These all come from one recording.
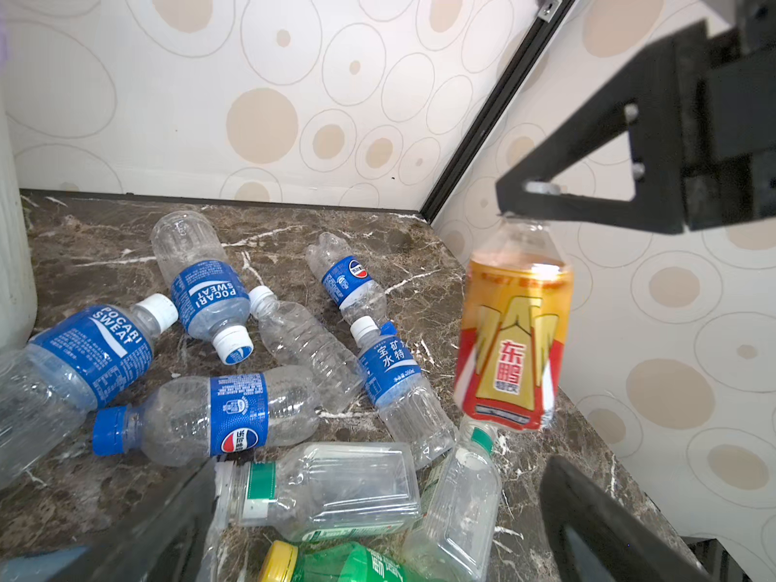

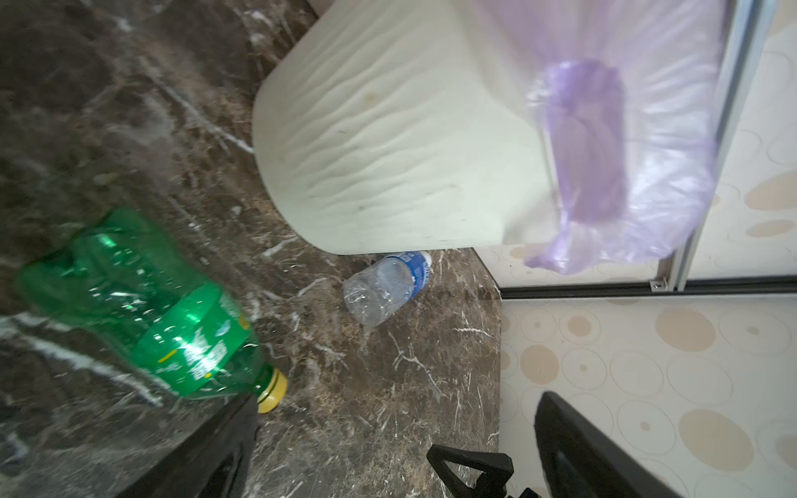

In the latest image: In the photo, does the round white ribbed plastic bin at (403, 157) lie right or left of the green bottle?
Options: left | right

right

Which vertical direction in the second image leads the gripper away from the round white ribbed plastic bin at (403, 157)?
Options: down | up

down

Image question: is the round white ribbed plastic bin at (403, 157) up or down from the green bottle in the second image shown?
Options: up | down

up

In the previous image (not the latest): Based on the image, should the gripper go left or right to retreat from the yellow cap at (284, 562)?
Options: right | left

right

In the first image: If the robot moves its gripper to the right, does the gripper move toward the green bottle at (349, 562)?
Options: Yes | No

No

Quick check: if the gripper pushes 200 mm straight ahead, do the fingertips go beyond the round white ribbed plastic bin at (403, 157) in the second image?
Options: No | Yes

Yes

